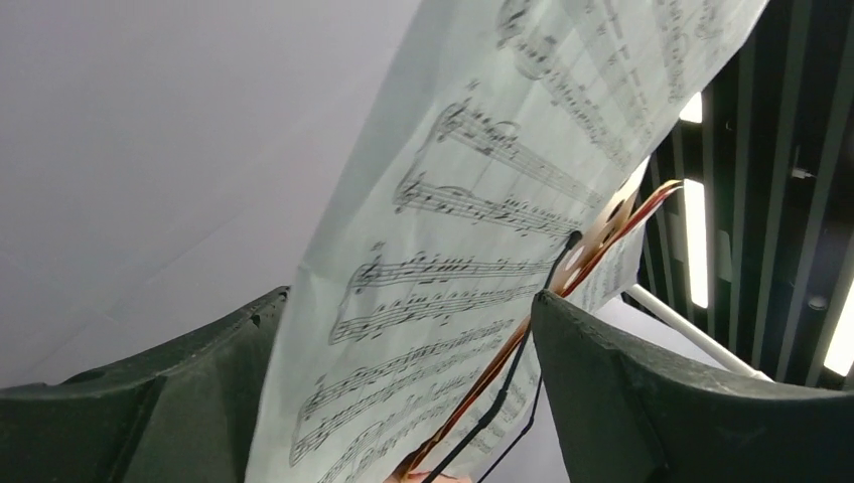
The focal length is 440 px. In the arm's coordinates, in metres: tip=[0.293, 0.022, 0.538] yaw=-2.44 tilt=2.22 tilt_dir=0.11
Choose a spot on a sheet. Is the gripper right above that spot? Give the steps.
Sheet: at (538, 90)
Going straight down, the gripper lands at: (412, 297)
Offset right in the picture ~ -0.017 m (as if seen from straight overhead; perspective puts the point's pixel right of the landing spot)
Offset up in the picture ~ -0.037 m (as if seen from straight overhead; perspective puts the point's pixel above the landing spot)
Picture right, in the arm's axes = (cos(yaw), sin(yaw)) = (cos(-2.44), sin(-2.44)) = (-0.764, -0.645)
Picture up, in the arm's axes = (-sin(yaw), cos(yaw)) = (0.645, -0.764)
Move = offset right * picture right + offset up * picture up = -0.017 * (-0.764, -0.645) + (-0.037) * (0.645, -0.764) = (-0.011, 0.039) m
Goal = tip + move = (0.293, 0.022) + (-0.011, 0.039) = (0.282, 0.061) m
Distance to move = sqrt((-0.011)**2 + 0.039**2) = 0.041 m
Lined up (within 0.02 m)? 0.041 >= 0.02, so no
